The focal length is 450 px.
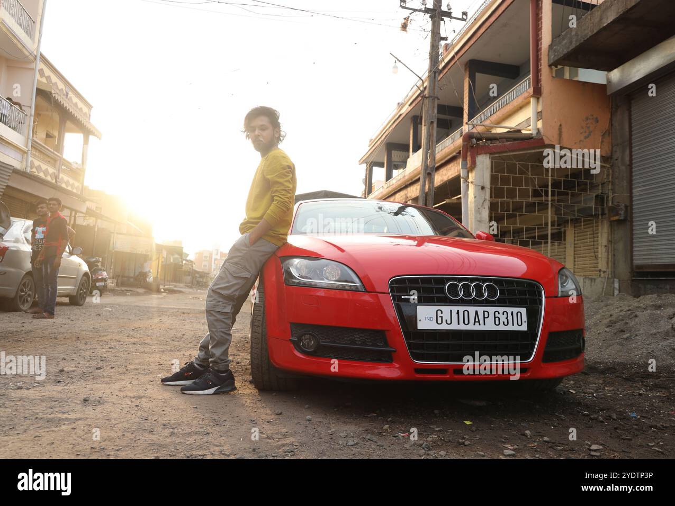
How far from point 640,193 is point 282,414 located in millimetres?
8231

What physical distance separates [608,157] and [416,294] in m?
8.28

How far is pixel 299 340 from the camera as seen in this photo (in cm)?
235

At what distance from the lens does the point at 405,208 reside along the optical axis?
3.92 m

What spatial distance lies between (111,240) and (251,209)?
20.0 m

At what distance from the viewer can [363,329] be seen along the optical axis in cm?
226

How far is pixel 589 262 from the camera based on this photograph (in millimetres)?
9105

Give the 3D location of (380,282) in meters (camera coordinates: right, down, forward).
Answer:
(0.22, 0.15, 2.28)

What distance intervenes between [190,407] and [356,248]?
1217 millimetres

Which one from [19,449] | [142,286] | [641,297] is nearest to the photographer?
[19,449]

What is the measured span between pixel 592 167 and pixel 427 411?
7.94 metres

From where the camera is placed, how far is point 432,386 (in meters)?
2.88

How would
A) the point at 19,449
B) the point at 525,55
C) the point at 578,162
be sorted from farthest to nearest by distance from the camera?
the point at 525,55
the point at 578,162
the point at 19,449

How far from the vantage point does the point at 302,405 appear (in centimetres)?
248

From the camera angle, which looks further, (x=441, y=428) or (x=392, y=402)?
(x=392, y=402)

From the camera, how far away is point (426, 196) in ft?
36.6

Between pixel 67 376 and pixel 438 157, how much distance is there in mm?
11381

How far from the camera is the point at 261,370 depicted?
8.62 feet

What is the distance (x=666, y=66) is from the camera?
23.5ft

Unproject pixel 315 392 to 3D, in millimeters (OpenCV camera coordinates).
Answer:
(-130, 840, 2720)

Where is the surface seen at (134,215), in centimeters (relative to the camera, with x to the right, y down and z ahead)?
(-1734, -319, 3872)

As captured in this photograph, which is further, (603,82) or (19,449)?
(603,82)

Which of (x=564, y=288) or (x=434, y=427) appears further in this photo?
(x=564, y=288)
